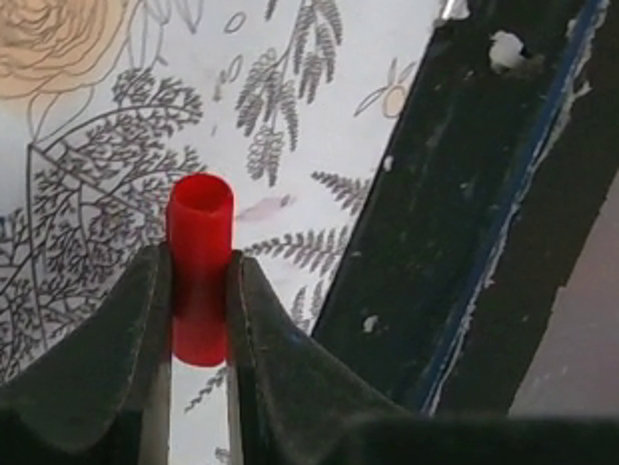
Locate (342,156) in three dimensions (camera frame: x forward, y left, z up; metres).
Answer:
(0.205, -0.008, 0.020)

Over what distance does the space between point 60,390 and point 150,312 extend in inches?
1.23

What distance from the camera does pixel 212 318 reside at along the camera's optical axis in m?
0.145

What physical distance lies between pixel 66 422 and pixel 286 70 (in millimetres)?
124

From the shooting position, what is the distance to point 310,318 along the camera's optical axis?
0.728 feet

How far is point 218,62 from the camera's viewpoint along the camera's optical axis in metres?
0.169

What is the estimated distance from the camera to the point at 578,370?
1.134ft

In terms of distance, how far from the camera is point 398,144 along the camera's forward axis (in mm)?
224

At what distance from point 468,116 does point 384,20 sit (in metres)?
0.054

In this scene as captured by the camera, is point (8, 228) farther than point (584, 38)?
No

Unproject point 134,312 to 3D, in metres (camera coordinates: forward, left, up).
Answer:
(0.112, 0.025, -0.012)

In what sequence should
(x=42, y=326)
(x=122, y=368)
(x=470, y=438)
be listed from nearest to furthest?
(x=470, y=438)
(x=122, y=368)
(x=42, y=326)

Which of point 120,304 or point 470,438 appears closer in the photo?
point 470,438

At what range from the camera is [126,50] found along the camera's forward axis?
6.04 inches

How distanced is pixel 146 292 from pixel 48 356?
29 mm

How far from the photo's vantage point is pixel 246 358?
9.7cm

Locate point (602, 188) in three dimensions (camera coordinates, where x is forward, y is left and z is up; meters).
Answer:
(0.300, -0.105, 0.017)

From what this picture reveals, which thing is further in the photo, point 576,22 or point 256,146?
point 576,22

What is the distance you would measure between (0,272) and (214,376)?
0.231 feet

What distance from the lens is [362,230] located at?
0.227 metres

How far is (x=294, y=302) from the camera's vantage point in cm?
21.5

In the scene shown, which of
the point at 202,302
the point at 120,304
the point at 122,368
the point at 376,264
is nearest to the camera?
the point at 122,368

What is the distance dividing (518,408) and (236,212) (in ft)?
0.592
